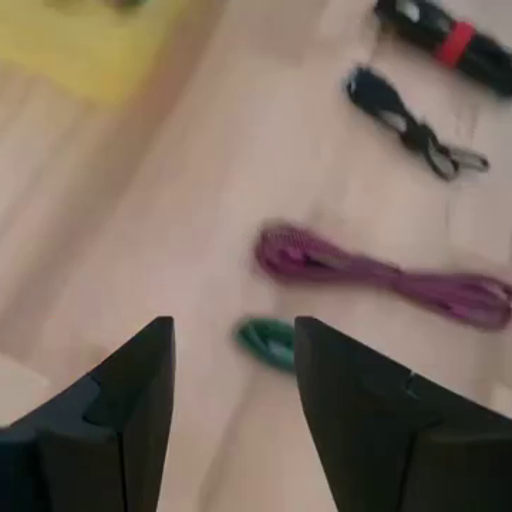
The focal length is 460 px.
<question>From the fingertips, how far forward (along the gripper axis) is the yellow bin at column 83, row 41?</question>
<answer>Around 25.7 centimeters</answer>
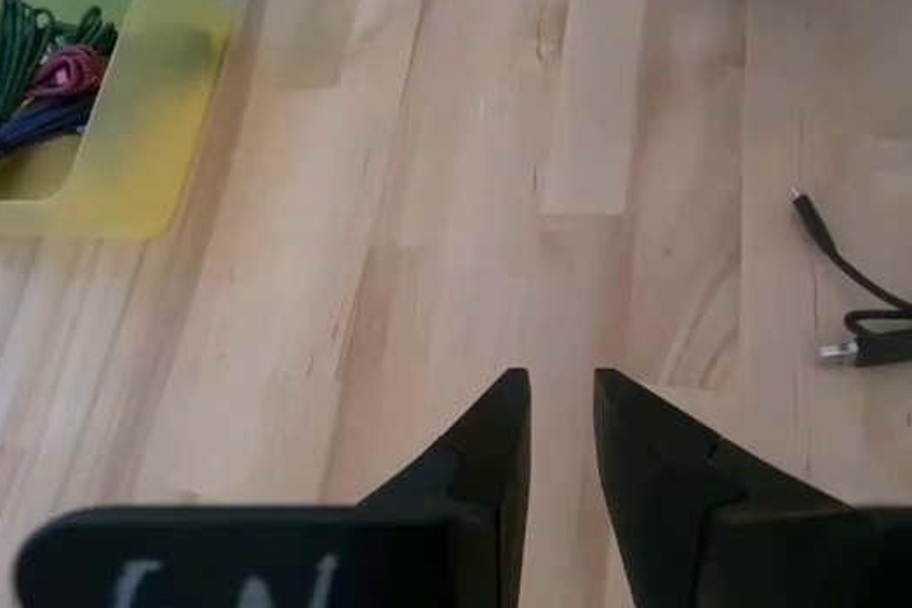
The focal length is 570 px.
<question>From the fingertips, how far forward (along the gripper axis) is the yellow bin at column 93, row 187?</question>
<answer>Around 20.3 centimeters</answer>
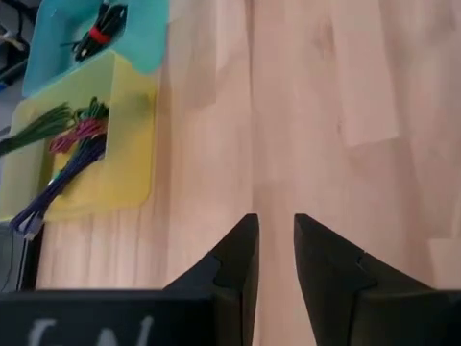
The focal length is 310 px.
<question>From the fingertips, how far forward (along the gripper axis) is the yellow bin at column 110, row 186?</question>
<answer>Around 20.5 centimeters</answer>
